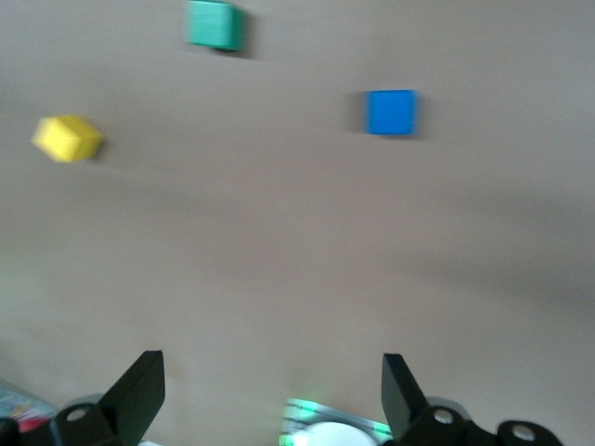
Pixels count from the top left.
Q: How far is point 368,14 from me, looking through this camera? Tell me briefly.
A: Maybe 44.2cm.
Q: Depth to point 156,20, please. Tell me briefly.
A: Looks like 50.2cm.
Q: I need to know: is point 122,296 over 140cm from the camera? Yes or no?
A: no
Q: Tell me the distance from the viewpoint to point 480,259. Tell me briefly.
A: Close to 51.3cm.
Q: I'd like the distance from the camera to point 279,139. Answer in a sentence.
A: Point 279,139 sits about 52.0cm away.
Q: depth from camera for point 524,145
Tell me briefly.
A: Somewhere near 45.1cm.
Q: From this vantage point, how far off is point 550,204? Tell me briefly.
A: Somewhere near 46.8cm.
